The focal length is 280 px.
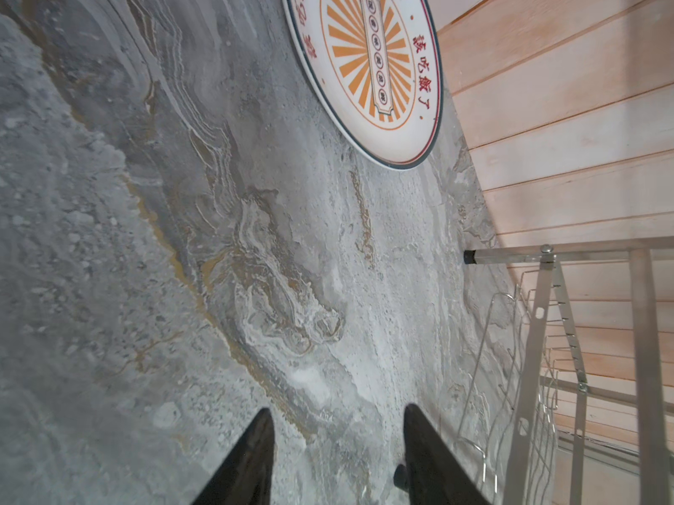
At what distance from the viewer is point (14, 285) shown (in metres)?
0.093

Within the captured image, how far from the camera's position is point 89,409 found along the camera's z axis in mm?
104

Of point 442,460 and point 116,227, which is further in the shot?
point 116,227

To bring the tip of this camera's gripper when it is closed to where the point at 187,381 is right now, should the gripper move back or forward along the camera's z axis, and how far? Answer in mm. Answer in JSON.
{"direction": "forward", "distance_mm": 35}

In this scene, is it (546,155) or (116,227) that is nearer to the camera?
(116,227)

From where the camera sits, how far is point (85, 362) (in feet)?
0.343

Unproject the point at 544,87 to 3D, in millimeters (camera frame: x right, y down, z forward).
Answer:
(225, -168, 311)

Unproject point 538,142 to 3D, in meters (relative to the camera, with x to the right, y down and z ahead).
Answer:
(0.245, -0.124, 0.346)

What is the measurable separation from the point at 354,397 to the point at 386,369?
1.53 inches

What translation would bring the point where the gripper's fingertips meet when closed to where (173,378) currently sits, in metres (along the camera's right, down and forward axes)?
(-0.072, -0.001, 0.031)

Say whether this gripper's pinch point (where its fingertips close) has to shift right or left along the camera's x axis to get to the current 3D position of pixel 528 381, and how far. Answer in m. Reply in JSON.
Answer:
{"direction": "right", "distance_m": 0.157}

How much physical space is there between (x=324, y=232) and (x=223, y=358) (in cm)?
9.2

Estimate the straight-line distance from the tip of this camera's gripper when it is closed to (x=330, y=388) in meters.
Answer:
0.099

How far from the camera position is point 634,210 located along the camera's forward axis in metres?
0.343

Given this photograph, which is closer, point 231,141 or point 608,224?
point 231,141

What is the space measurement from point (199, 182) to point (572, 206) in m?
0.447

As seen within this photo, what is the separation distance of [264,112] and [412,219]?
15.8cm

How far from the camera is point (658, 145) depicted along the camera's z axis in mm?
297

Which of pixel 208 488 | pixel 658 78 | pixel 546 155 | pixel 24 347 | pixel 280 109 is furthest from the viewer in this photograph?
pixel 546 155

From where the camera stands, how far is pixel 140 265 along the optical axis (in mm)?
118

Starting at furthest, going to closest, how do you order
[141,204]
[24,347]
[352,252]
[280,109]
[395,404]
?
1. [395,404]
2. [352,252]
3. [280,109]
4. [141,204]
5. [24,347]

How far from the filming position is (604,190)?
345 mm

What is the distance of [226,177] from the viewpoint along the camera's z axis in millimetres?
144

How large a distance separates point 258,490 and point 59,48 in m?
0.154

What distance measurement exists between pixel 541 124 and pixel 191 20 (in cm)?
36.6

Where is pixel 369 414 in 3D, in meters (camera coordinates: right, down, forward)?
(0.024, 0.116, 0.212)

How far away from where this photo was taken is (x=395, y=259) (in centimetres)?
24.4
